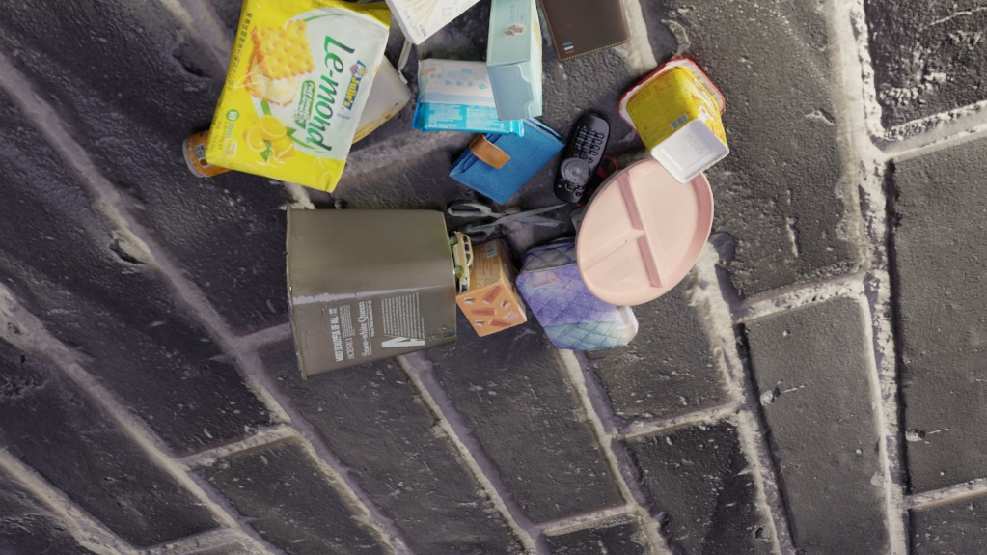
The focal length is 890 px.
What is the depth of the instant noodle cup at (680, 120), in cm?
111.9
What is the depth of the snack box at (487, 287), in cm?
130.2
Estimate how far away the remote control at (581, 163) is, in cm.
119.8
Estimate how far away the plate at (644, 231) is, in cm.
123.8
